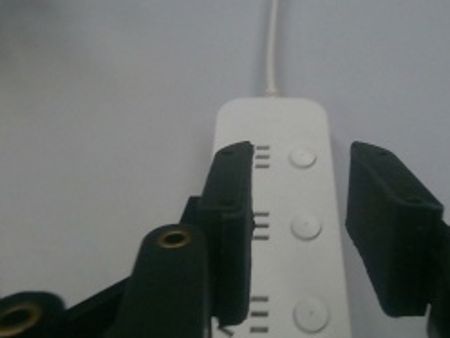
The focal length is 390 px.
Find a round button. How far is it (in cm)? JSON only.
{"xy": [309, 309], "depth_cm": 16.8}
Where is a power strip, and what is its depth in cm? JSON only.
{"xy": [293, 335], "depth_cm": 16.3}
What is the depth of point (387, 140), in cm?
26.6
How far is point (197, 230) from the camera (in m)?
0.074
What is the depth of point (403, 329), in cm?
19.5
